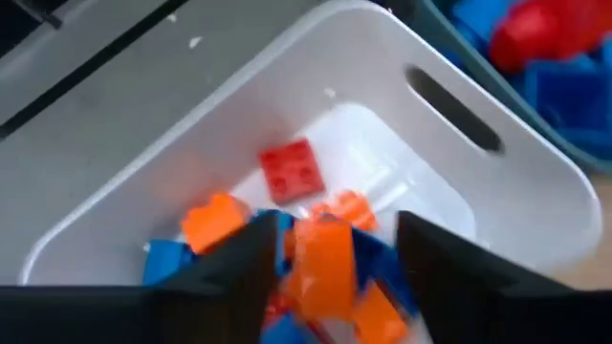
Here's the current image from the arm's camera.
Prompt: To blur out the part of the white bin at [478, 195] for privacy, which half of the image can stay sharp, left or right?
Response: left

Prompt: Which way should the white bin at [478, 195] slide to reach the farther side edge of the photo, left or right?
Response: left

